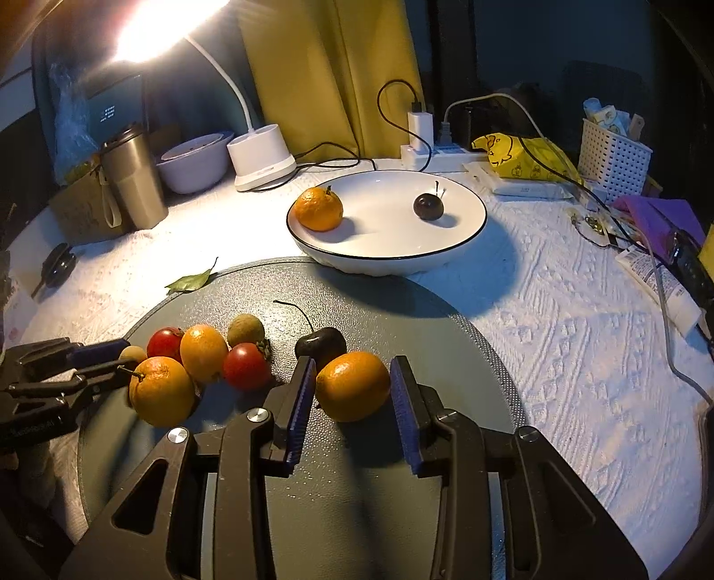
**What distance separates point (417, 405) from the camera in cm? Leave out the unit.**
8.2

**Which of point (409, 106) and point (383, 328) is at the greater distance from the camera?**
point (409, 106)

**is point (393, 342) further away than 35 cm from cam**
no

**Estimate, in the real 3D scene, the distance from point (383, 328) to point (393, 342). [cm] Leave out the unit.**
1.3

